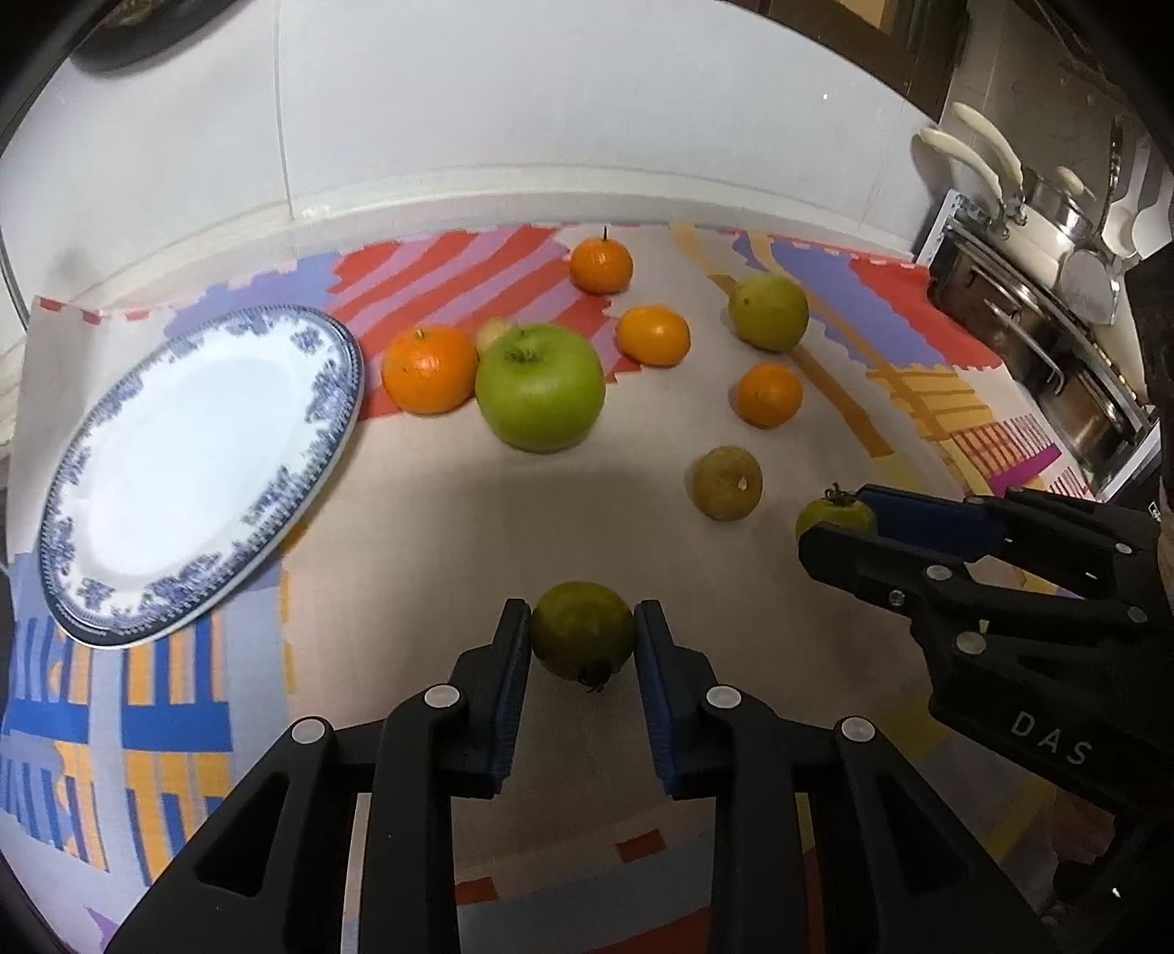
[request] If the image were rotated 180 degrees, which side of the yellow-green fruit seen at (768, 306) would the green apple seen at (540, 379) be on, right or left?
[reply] right
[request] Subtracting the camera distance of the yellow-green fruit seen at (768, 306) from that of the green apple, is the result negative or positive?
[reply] negative
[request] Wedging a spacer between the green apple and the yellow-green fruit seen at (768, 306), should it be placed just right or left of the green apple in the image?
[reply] right
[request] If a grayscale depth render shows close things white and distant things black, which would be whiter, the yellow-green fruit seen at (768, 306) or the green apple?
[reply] the green apple
